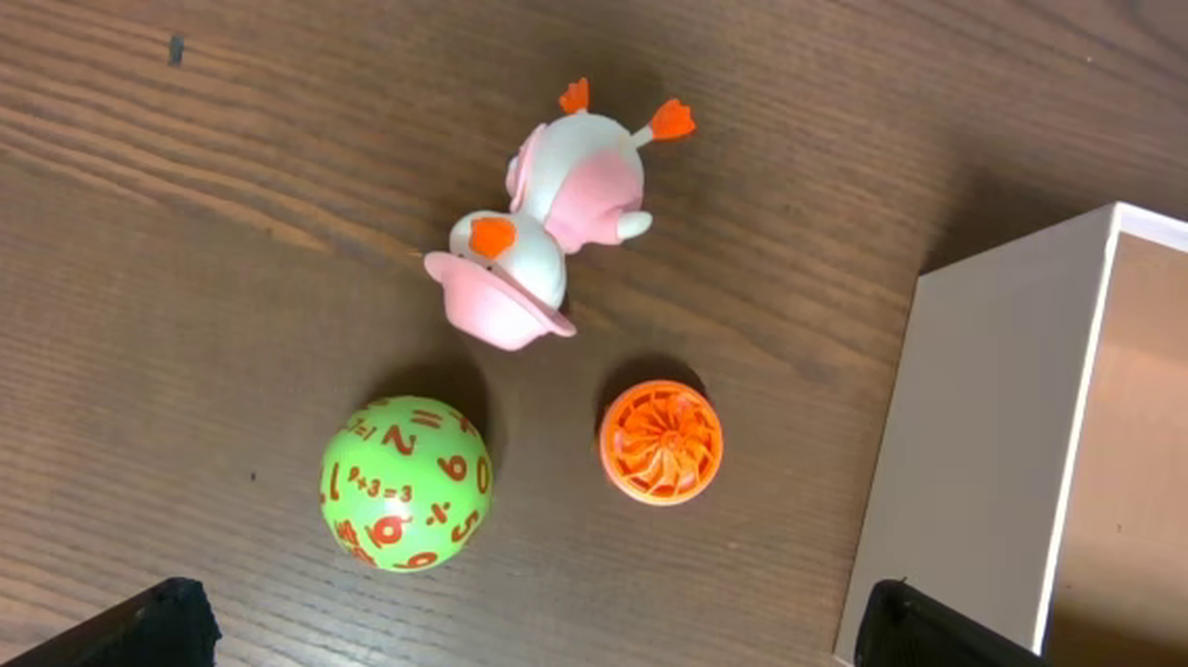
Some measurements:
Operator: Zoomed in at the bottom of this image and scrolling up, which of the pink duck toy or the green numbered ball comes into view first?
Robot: the green numbered ball
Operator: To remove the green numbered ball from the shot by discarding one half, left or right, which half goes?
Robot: left
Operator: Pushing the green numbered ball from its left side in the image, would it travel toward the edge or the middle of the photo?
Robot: the middle
